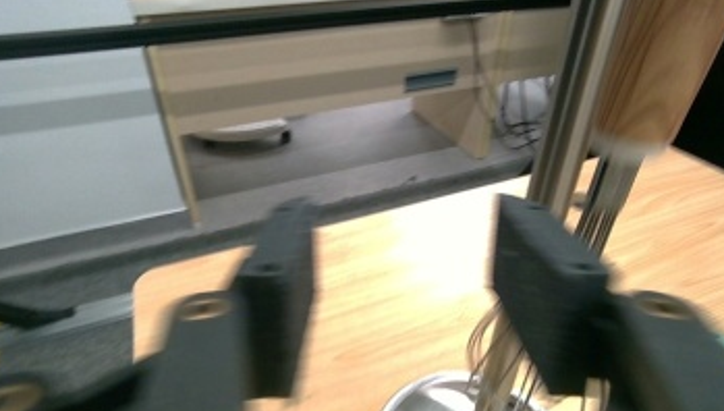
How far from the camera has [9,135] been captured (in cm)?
114.3

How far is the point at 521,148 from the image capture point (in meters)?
1.96

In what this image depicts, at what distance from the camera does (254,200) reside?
1616mm

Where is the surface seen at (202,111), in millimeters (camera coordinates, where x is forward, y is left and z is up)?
(1339, 476, 282)

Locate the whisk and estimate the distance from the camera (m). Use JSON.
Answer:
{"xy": [644, 71], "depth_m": 0.150}

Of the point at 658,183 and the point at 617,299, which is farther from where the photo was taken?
the point at 658,183

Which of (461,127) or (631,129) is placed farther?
(461,127)

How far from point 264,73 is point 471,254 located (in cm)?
105.7

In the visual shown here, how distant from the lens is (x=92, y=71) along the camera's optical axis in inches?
45.03

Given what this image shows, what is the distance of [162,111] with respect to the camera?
1276mm

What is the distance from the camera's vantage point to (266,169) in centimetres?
179.9

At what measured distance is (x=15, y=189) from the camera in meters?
1.22

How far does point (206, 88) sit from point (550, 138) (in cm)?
129.6

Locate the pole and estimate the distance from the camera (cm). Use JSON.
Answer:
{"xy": [571, 100], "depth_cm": 16.0}

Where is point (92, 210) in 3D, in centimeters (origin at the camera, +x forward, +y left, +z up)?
(133.4, 80.5, -1.6)

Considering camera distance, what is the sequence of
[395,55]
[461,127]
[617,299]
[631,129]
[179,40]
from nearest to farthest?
[617,299] < [631,129] < [179,40] < [395,55] < [461,127]

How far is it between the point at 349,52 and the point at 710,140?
45.33 inches

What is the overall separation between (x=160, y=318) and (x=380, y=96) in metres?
1.27

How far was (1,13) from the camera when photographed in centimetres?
101.1
